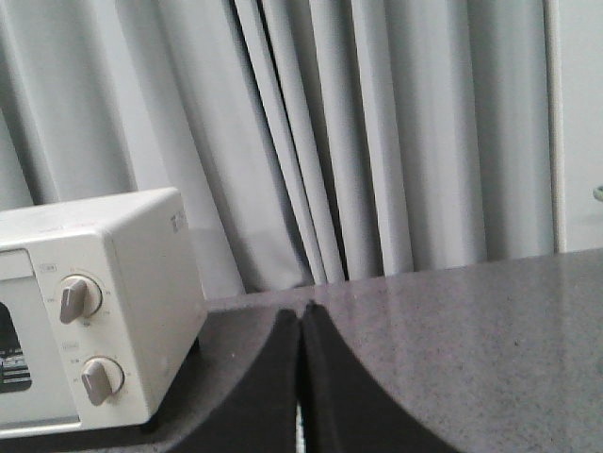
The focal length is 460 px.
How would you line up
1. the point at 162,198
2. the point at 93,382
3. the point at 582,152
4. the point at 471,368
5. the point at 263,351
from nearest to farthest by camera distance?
the point at 263,351
the point at 93,382
the point at 471,368
the point at 162,198
the point at 582,152

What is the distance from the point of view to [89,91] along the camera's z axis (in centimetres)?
70.9

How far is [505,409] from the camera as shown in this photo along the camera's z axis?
39.1cm

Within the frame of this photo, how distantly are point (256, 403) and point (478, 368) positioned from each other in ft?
1.422

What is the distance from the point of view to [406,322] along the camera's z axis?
1.852 ft

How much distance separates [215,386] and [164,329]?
0.088 meters

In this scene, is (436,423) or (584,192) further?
(584,192)

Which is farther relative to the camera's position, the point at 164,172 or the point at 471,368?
the point at 164,172

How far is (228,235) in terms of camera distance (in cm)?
74.7

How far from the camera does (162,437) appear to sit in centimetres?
42.4

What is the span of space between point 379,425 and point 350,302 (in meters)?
0.586

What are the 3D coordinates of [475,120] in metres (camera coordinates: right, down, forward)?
(0.253, -0.143, 0.691)

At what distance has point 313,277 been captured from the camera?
75.1cm

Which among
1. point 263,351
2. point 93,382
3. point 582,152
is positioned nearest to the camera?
point 263,351

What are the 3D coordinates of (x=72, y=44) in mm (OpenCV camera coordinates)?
(-345, -254, 690)

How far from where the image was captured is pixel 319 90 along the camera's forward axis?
27.52 inches

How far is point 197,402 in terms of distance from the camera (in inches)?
18.47

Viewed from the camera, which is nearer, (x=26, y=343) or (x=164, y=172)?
(x=26, y=343)

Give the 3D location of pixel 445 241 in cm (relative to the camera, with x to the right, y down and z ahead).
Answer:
(22.3, 3.9, 73.5)

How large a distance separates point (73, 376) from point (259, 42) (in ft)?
1.614

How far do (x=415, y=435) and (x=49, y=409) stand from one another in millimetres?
444

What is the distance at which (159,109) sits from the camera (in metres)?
0.670

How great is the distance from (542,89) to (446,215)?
222 millimetres
